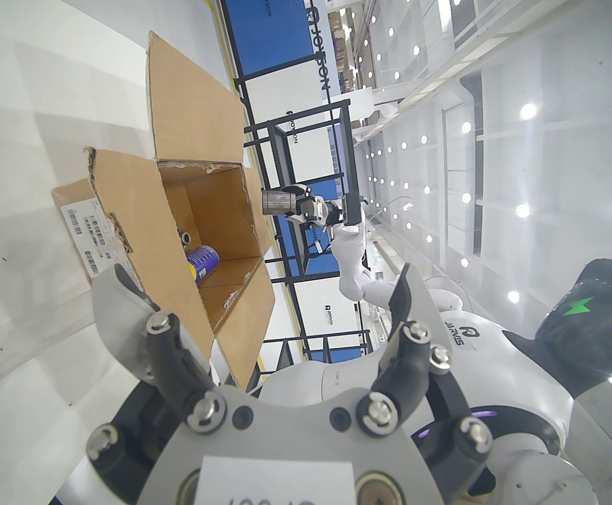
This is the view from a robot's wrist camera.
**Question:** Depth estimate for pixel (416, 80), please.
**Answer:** about 420.3 cm

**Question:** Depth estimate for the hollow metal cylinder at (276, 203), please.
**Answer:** about 50.8 cm

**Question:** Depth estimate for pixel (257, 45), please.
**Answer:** about 270.7 cm

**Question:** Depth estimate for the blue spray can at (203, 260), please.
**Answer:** about 47.0 cm

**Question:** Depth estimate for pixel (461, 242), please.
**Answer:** about 468.1 cm

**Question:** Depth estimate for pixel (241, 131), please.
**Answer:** about 47.3 cm

